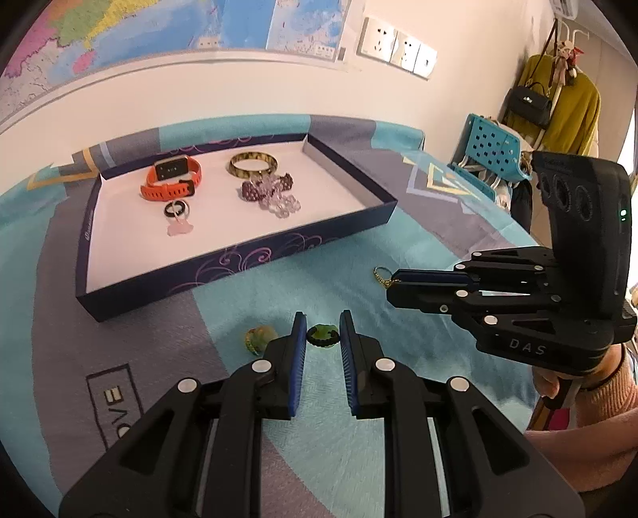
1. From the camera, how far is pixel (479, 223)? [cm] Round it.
~33 centimeters
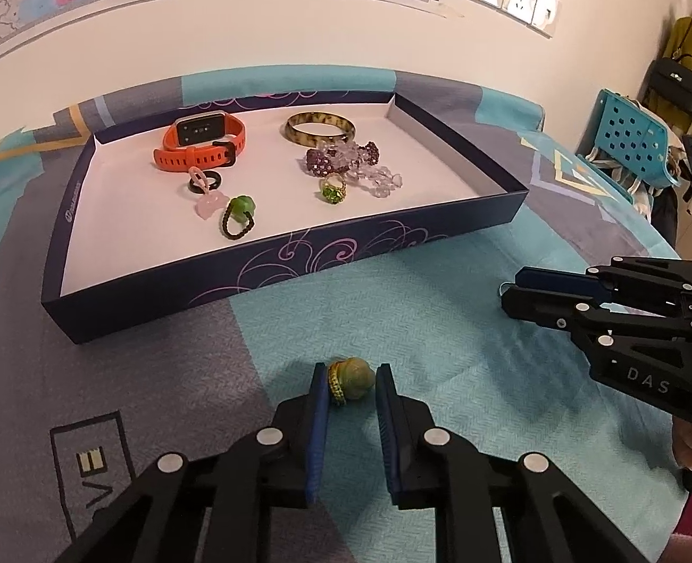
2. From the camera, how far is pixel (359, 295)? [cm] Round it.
~16 centimeters
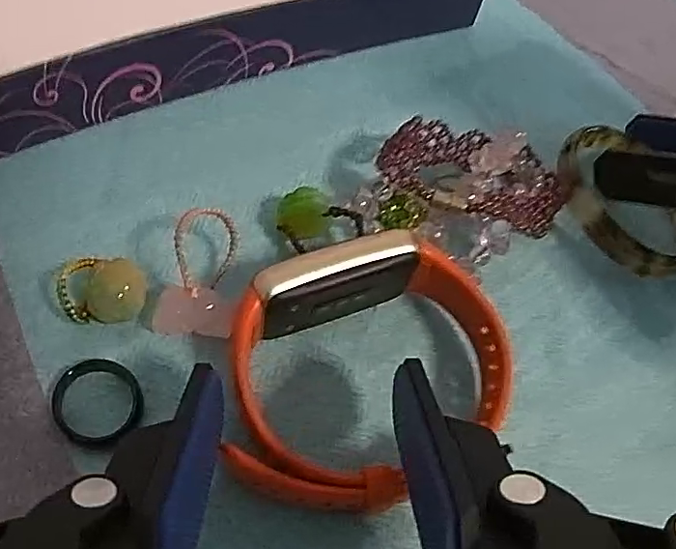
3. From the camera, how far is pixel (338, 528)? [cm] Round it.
~13 centimeters
